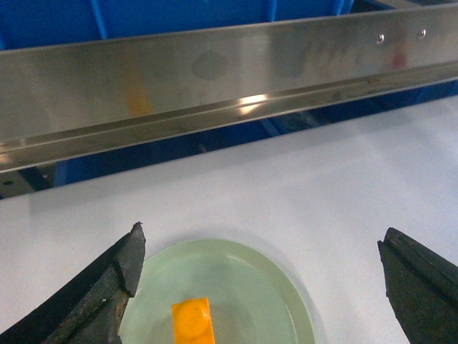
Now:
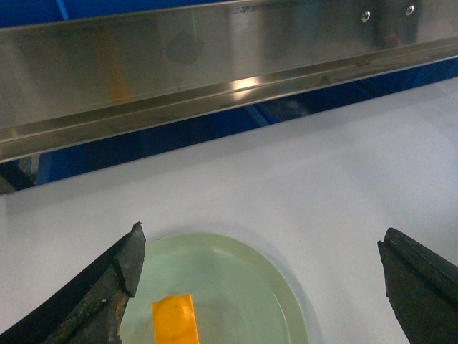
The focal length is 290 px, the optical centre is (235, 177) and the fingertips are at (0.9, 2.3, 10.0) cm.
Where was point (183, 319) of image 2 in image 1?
[202, 321]
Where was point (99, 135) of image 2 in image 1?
[116, 145]
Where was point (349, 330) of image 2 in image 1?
[352, 333]
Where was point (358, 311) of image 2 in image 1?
[361, 315]
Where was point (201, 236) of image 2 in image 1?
[214, 242]
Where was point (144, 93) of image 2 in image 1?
[166, 106]
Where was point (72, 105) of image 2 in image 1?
[90, 118]
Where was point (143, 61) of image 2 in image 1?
[168, 77]
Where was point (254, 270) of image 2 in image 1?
[264, 276]
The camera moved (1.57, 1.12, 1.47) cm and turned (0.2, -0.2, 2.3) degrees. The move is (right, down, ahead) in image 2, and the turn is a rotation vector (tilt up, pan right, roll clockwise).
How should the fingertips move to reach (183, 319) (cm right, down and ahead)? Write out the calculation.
Same point in image 1: (202, 321)
Lens distortion: small
With the camera's turn undone = (202, 321) rotated by (-0.2, 0.2, -2.3) degrees = (209, 323)
Shift in x = 209 - 183 = 26 px
Pixels from centre = 209 - 235 = -26 px
Depth = (focal length * move right - pixels from centre * move ahead) / shift = (290 * 1.57 - (-26) * 1.47) / 26 = (455.3 - (-38.22)) / 26 = 493.52 / 26 = 19.0 cm
Right of the camera = (x - centre x) * depth / focal length = (183 - 235) * 19.0 / 290 = -3.4 cm
Down from the camera = (y - centre y) * depth / focal length = (319 - 177) * 19.0 / 290 = 9.3 cm
From the fingertips = (right, down, depth) - fingertips = (-3.4, 9.3, 19.0) - (0.9, 2.3, 10.0) = (-4.3, 7.0, 9.0) cm
Would the fingertips close on that exact spot? no
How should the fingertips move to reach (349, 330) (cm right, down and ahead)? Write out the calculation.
Same point in image 1: (352, 333)
Lens distortion: small
With the camera's turn undone = (352, 333) rotated by (-0.2, 0.2, -2.3) degrees = (360, 330)
Shift in x = 360 - 349 = 11 px
Pixels from centre = 360 - 235 = 125 px
Depth = (focal length * move right - pixels from centre * move ahead) / shift = (290 * 1.57 - 125 * 1.47) / 11 = (455.3 - 183.75) / 11 = 271.55 / 11 = 24.7 cm
Right of the camera ≈ 9.8 cm
Down from the camera ≈ 13.2 cm
From the fingertips = (right, down, depth) - fingertips = (9.8, 13.2, 24.7) - (0.9, 2.3, 10.0) = (8.9, 10.9, 14.7) cm
Would the fingertips close on that exact spot? no
